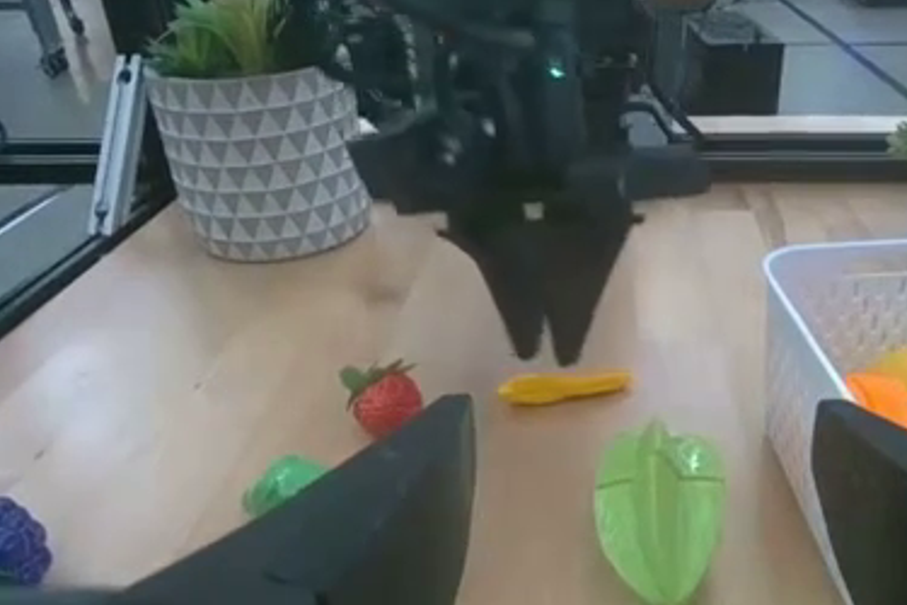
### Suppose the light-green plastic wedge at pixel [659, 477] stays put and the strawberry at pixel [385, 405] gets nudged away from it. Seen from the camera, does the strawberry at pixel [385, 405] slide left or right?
left

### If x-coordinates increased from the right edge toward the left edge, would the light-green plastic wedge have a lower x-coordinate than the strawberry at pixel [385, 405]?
yes

